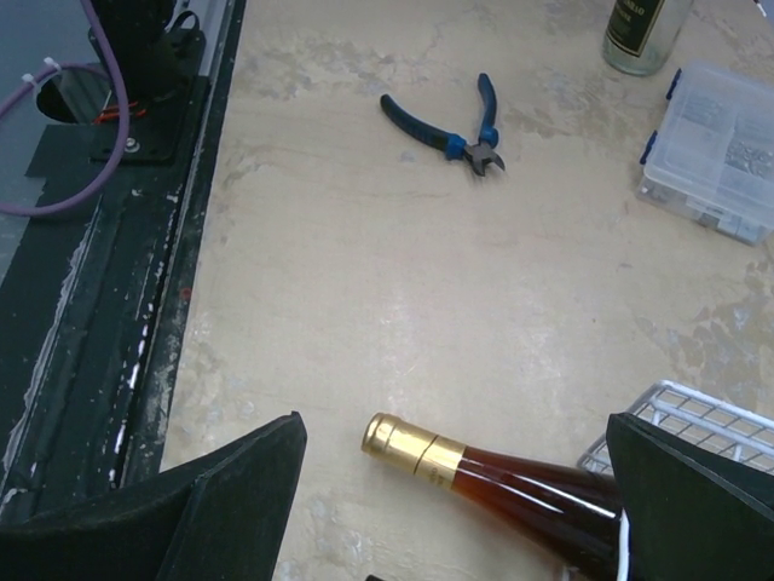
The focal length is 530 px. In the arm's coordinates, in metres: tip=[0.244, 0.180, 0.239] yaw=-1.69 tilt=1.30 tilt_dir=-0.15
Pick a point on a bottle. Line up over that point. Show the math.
Bottle: pixel (555, 501)
Where the gripper would land: (419, 541)
Offset right in the picture ≈ 0.076 m
Offset up in the picture ≈ 0.014 m
Picture right, in the arm's axes = (cos(yaw), sin(yaw)) = (cos(-1.69), sin(-1.69)) = (-0.119, -0.993)
Picture up, in the arm's axes = (-sin(yaw), cos(yaw)) = (0.993, -0.119)
Move = offset right × picture right + offset up × picture up = 0.076 × (-0.119, -0.993) + 0.014 × (0.993, -0.119) = (0.005, -0.077) m
Goal = tip + move = (0.244, 0.180) + (0.005, -0.077) = (0.249, 0.103) m
Length of the move = √(0.005² + (-0.077)²) = 0.077 m
Lined up to begin with (within 0.02 m)? 0.077 ≥ 0.02, so no
